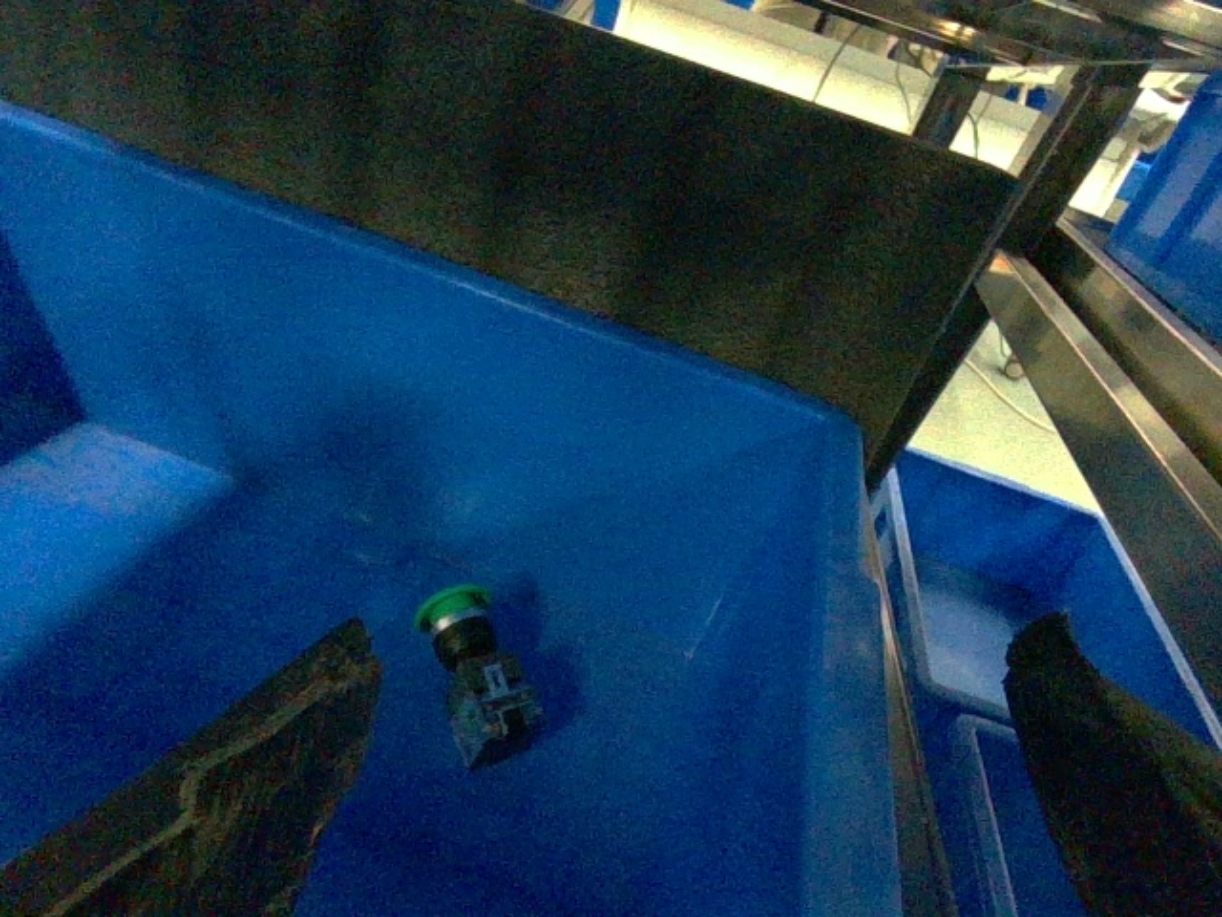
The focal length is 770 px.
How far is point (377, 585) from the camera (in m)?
0.398
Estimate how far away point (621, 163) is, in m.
0.311
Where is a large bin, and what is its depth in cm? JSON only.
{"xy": [329, 411], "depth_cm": 38.8}
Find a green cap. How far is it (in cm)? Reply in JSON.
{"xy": [464, 597], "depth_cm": 36.5}
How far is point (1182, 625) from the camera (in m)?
0.308
